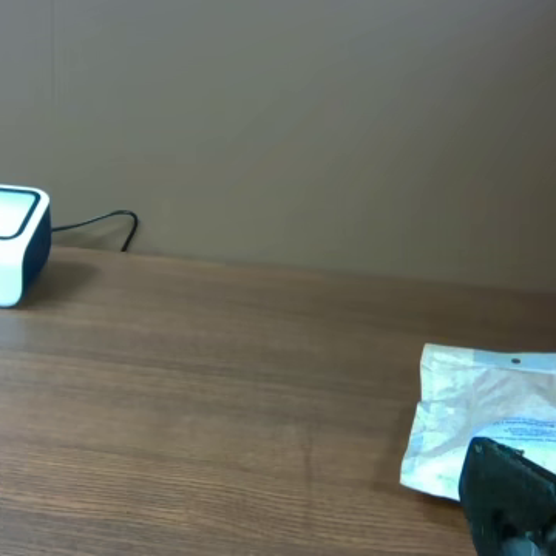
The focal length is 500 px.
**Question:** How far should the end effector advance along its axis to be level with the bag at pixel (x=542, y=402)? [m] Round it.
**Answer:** 0.21 m.

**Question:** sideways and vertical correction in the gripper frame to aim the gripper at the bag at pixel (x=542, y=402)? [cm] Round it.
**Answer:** 23 cm to the right / 16 cm down.

